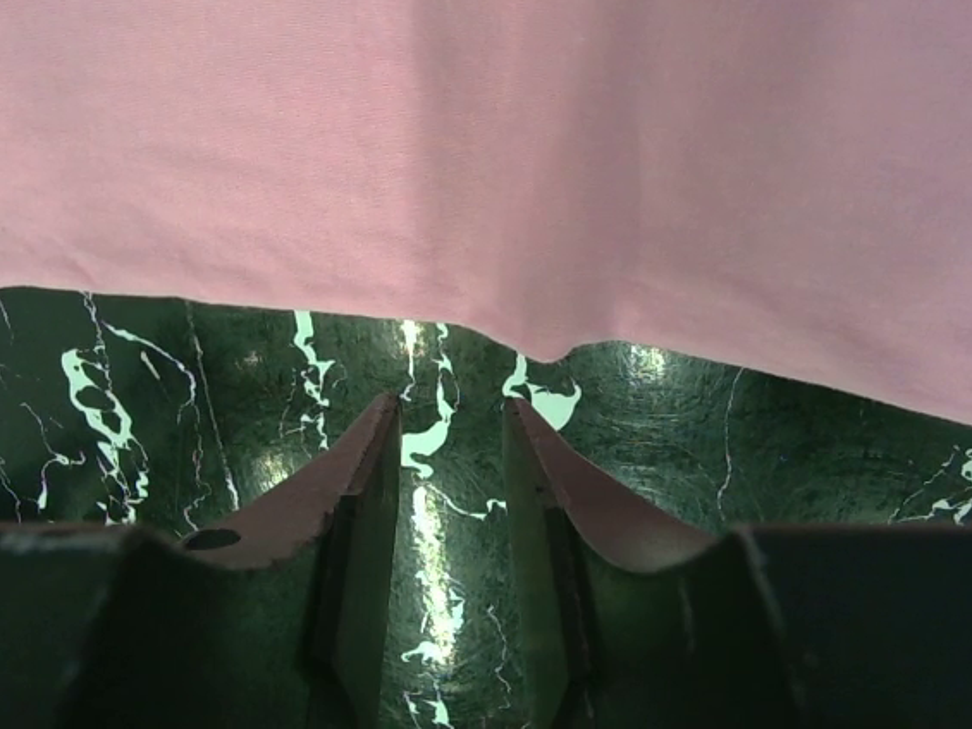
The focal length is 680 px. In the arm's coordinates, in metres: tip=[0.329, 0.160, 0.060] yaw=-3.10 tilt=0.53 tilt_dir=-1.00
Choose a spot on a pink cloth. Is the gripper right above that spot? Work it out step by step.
Pink cloth: pixel (551, 128)
Spot straight below the gripper: (497, 329)
Error right in the picture ≈ 0.013 m
Error up in the picture ≈ 0.054 m
Picture right, in the arm's axes = (cos(yaw), sin(yaw)) = (cos(-3.10), sin(-3.10)) = (-0.999, -0.042)
Picture up, in the arm's axes = (-sin(yaw), cos(yaw)) = (0.042, -0.999)
Move = error right × picture right + error up × picture up = 0.013 × (-0.999, -0.042) + 0.054 × (0.042, -0.999) = (-0.011, -0.054) m
Goal = tip + move = (0.329, 0.160) + (-0.011, -0.054) = (0.318, 0.106) m
Length of the move = √((-0.011)² + (-0.054)²) = 0.055 m
Lined up (within 0.02 m)? 0.055 ≥ 0.02, so no
